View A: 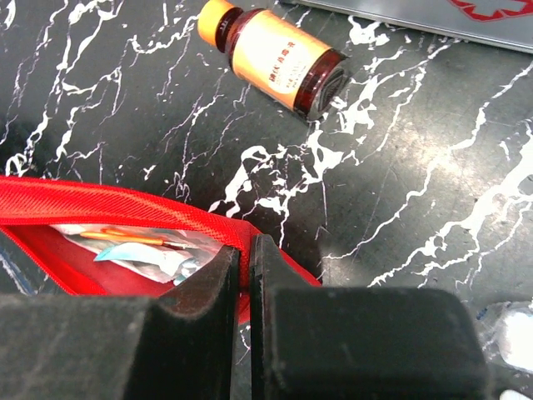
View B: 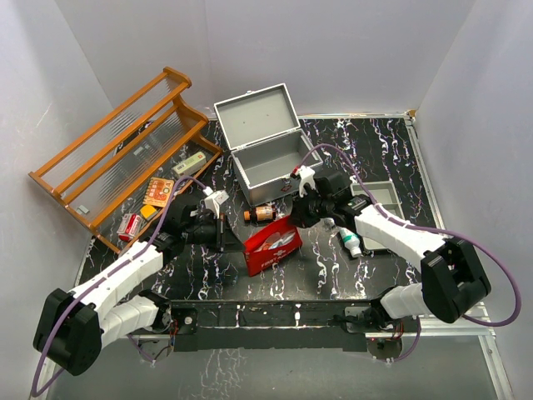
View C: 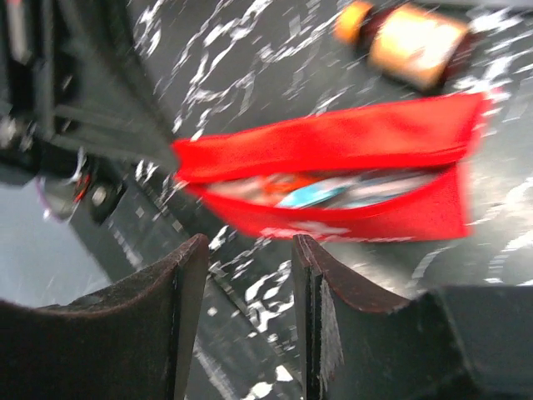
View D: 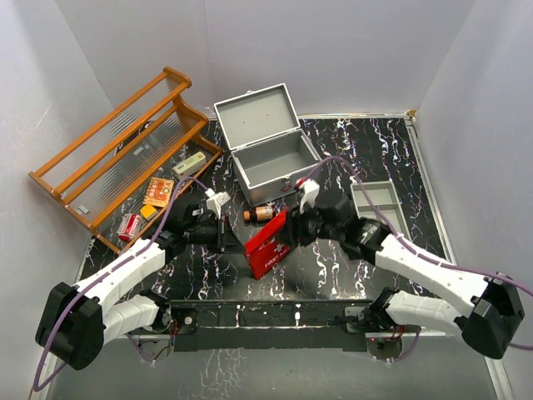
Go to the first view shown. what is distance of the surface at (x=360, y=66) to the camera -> 8.4 inches.
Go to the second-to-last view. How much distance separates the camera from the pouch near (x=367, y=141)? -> 6.6 inches.
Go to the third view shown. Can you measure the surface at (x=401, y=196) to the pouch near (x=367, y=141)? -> 1.5 inches.
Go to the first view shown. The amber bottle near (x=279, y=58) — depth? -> 7.3 inches.
